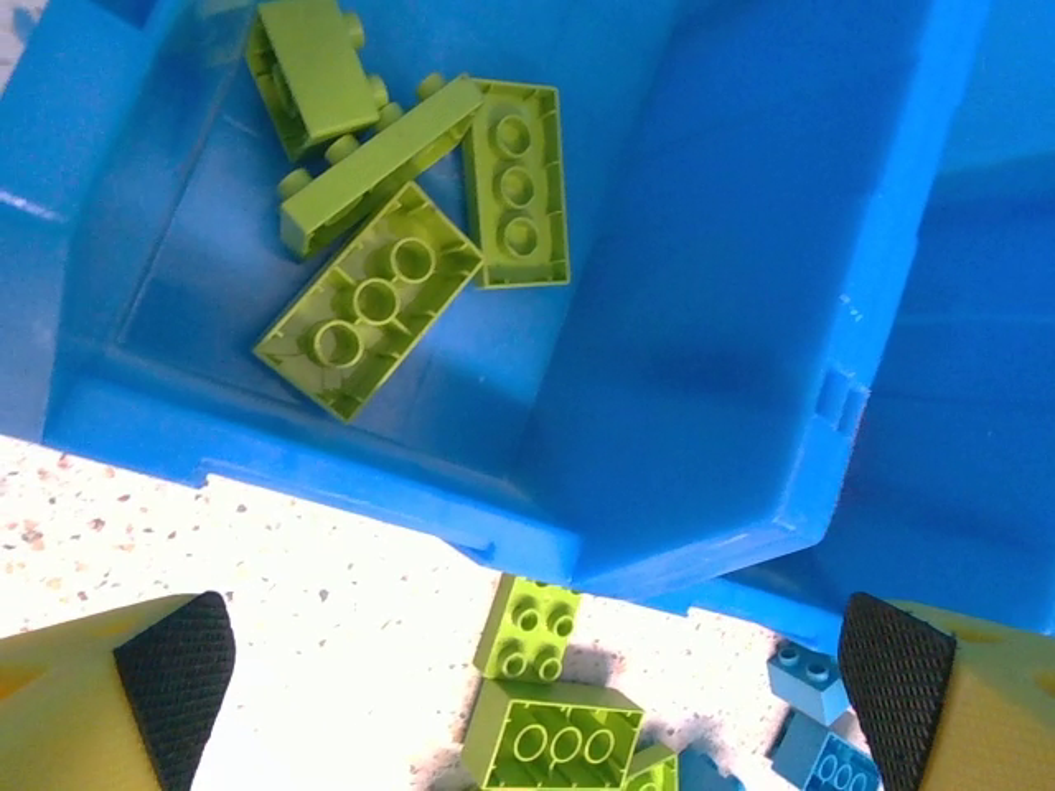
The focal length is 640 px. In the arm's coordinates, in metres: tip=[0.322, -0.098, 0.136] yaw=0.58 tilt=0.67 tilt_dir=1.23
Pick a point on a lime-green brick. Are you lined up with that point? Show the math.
Lime-green brick: at (529, 625)
Going straight down, the gripper lands at: (380, 516)
Gap right in the image ≈ 0.067 m
Gap up in the image ≈ -0.060 m
Image right, in the arm's axes = (cos(yaw), sin(yaw)) = (cos(0.58), sin(0.58)) = (0.836, 0.548)
Image up, in the arm's axes = (-sin(yaw), cos(yaw)) = (-0.548, 0.836)
Move = gap right × image right + gap up × image up = 0.067 × (0.836, 0.548) + (-0.060) × (-0.548, 0.836) = (0.089, -0.013) m
Goal = tip + move = (0.322, -0.098) + (0.089, -0.013) = (0.411, -0.111) m
Length of the move = √(0.089² + (-0.013)²) = 0.090 m
Lined up (within 0.02 m)? 0.090 ≥ 0.02, so no
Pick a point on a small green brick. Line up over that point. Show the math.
Small green brick: at (323, 206)
Going straight down, the gripper lands at: (380, 516)
Gap right in the image ≈ -0.006 m
Gap up in the image ≈ 0.076 m
Image right, in the arm's axes = (cos(yaw), sin(yaw)) = (cos(0.58), sin(0.58)) = (0.836, 0.548)
Image up, in the arm's axes = (-sin(yaw), cos(yaw)) = (-0.548, 0.836)
Move = gap right × image right + gap up × image up = -0.006 × (0.836, 0.548) + 0.076 × (-0.548, 0.836) = (-0.047, 0.060) m
Goal = tip + move = (0.322, -0.098) + (-0.047, 0.060) = (0.275, -0.038) m
Length of the move = √((-0.047)² + 0.060²) = 0.076 m
Lined up already (within 0.02 m)? 0.076 ≥ 0.02, so no
